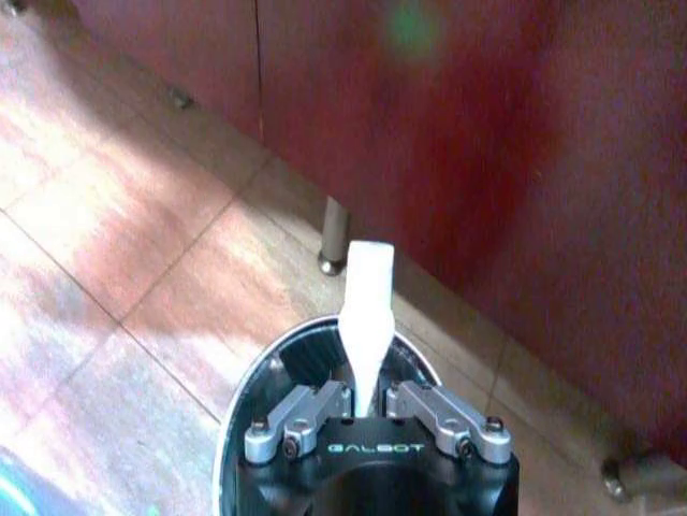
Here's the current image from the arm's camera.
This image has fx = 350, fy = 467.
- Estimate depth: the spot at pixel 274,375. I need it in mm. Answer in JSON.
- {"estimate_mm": 331}
